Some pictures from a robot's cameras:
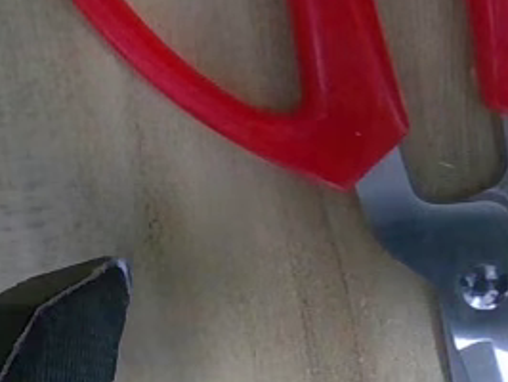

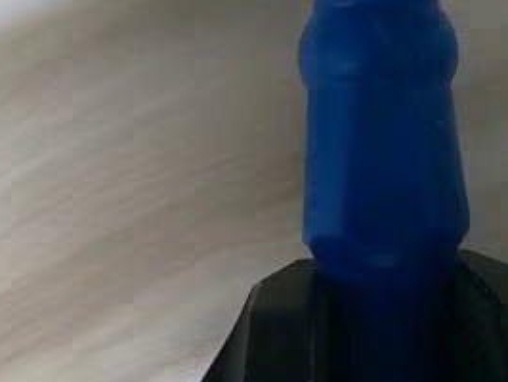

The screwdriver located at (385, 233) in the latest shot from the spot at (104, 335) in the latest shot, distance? Roughly 0.067 meters
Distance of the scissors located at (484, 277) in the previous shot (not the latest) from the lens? Roughly 0.099 meters
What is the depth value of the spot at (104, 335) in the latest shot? Roughly 0.131 meters
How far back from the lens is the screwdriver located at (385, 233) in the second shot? Roughly 0.082 meters
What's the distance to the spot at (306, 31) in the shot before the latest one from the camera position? Roughly 0.093 meters
